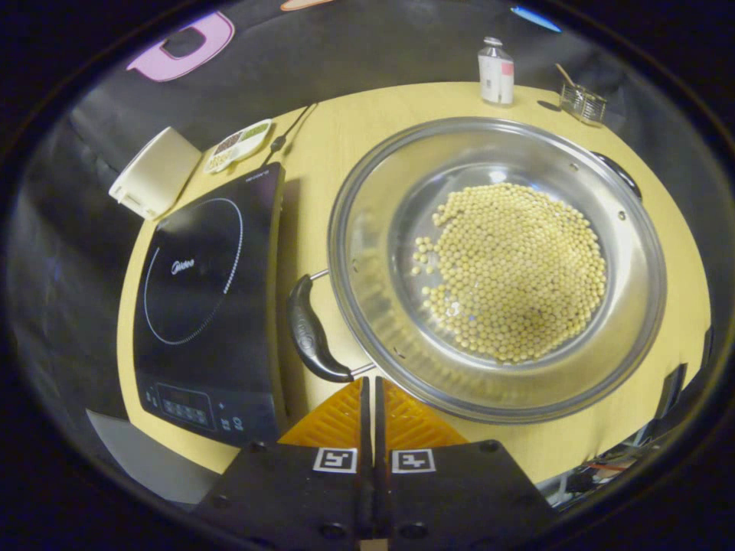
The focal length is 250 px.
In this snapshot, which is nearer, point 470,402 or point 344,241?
point 470,402

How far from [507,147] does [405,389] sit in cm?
26.2

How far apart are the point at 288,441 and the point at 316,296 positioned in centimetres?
17.1

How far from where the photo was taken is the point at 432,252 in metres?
0.211

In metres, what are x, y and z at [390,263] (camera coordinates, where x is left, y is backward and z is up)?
(-0.019, -0.204, 0.011)

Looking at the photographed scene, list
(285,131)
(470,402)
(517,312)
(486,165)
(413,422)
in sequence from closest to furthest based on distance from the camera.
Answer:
(413,422), (470,402), (517,312), (486,165), (285,131)

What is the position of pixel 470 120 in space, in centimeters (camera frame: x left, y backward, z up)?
(-10.0, -18.0, 17.5)

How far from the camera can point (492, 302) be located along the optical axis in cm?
18.2

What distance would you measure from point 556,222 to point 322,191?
10.71 inches

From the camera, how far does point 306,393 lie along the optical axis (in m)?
0.202

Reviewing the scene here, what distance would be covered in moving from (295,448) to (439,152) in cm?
26.7

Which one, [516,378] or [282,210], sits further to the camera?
[282,210]

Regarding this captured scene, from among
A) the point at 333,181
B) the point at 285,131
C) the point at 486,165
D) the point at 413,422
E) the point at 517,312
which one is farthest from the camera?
the point at 285,131

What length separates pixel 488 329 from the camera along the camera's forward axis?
17.5 cm

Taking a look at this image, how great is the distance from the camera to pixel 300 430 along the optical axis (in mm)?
81

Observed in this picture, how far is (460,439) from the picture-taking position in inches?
2.84

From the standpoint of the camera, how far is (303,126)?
15.12 inches

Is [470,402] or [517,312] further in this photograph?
[517,312]

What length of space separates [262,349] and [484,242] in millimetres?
217

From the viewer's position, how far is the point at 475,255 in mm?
200

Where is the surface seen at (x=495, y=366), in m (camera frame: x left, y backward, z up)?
(-0.100, -0.161, -0.081)

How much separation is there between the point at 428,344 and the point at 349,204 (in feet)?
0.438

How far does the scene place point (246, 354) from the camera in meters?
0.177
